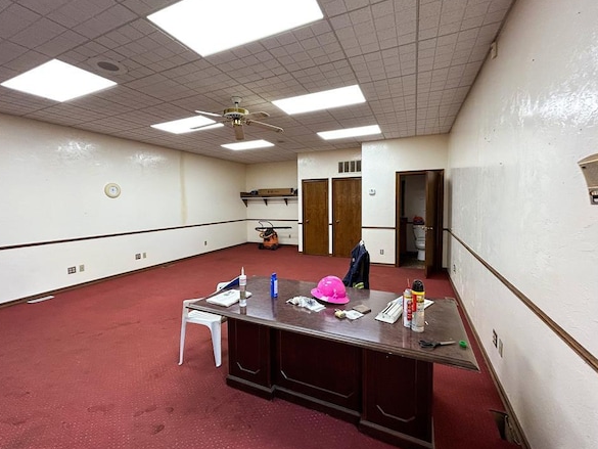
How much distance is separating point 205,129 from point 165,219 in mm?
2711

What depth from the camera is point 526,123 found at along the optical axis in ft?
5.14

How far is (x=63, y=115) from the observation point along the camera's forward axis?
3.79 m

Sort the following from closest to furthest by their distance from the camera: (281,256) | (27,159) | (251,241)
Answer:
1. (27,159)
2. (281,256)
3. (251,241)

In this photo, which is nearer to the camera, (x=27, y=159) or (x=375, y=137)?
(x=27, y=159)

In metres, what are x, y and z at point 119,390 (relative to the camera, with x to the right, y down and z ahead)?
(-1.40, 1.28, 2.12)

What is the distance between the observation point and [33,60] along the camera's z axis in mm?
2376

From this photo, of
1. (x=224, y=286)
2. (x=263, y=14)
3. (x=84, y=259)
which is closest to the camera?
(x=263, y=14)

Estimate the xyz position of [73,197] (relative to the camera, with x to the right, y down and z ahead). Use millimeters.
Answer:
(-3839, -456, 4536)

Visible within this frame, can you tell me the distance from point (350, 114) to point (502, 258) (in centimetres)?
284

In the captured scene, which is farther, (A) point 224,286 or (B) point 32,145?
(B) point 32,145

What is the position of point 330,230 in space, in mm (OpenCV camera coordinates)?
(807, 148, 6984)

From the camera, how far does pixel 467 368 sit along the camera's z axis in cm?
123

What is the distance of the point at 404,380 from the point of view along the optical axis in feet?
5.15

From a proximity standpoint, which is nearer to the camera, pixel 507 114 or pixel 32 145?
pixel 507 114

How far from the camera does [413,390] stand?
1.55 metres

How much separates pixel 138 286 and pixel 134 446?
11.6 ft

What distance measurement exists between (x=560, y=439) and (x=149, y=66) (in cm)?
375

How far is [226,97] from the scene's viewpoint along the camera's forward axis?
3.27 m

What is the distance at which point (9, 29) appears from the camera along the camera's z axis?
193 cm

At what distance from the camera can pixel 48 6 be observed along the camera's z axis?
1.72m

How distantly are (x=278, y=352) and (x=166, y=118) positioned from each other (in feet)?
12.2

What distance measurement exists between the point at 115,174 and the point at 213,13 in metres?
4.45
